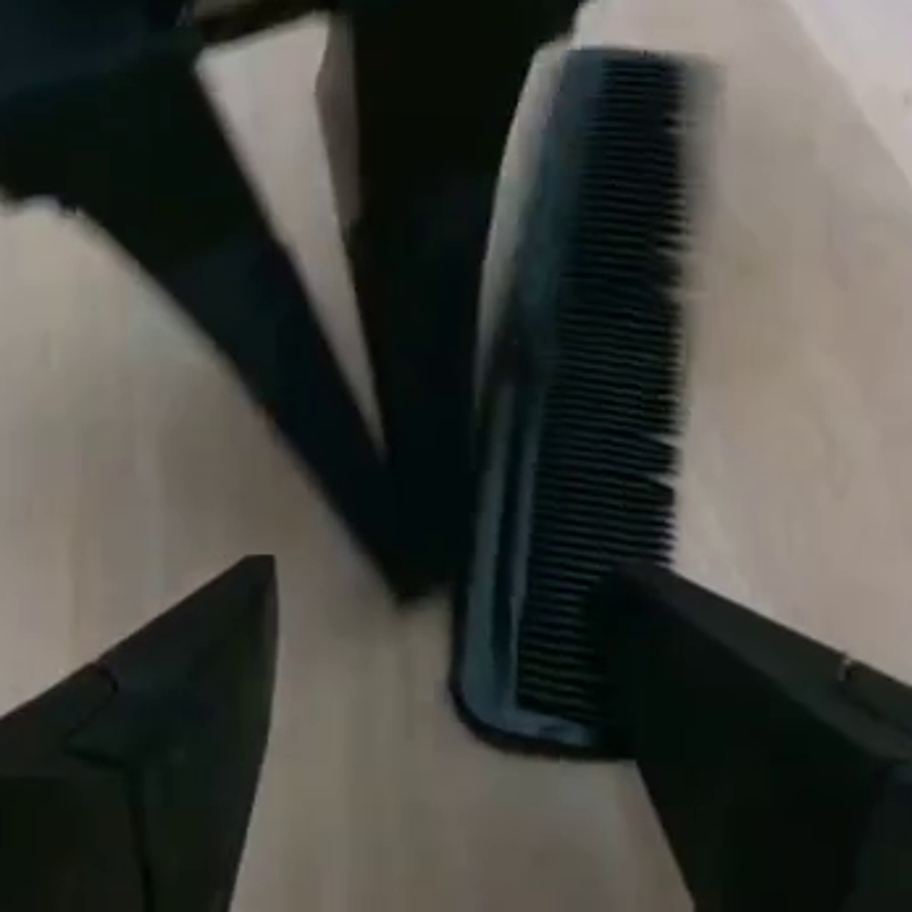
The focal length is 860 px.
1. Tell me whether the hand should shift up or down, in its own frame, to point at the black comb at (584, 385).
up
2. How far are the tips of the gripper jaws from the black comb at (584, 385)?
36 mm
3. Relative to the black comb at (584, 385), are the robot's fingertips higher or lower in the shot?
lower
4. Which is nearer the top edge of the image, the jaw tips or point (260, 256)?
point (260, 256)
